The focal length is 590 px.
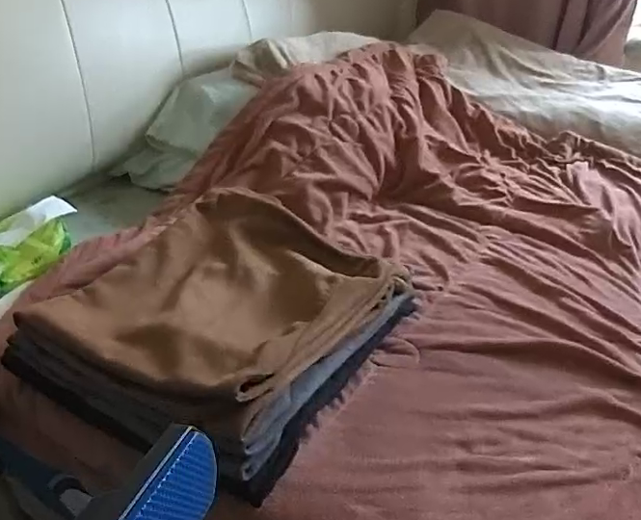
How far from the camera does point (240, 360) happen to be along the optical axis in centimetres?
41.0

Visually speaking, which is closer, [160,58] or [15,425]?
[15,425]

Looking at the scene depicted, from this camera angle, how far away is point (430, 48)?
1406mm

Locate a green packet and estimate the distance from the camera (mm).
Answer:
(20, 247), 661 mm

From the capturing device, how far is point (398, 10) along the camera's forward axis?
5.548ft

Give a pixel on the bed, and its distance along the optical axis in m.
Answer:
(548, 455), 0.456 m

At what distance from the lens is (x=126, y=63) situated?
836mm

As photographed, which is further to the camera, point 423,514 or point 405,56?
point 405,56

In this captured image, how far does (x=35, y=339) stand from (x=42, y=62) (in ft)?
1.396

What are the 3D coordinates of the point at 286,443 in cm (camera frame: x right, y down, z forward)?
(-2.8, 13.4, 42.7)

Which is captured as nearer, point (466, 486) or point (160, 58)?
point (466, 486)

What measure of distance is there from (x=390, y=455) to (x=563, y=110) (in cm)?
100.8

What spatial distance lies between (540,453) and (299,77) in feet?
2.277

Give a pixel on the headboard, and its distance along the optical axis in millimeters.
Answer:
[144, 12], 854 millimeters

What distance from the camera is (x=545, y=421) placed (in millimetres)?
497

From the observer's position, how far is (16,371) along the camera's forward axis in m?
0.488

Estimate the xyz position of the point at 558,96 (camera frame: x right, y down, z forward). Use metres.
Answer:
(0.545, -0.387, 1.274)

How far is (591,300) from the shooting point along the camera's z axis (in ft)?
2.253

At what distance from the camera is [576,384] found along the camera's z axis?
0.537 m

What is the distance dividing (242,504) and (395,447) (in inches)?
5.41
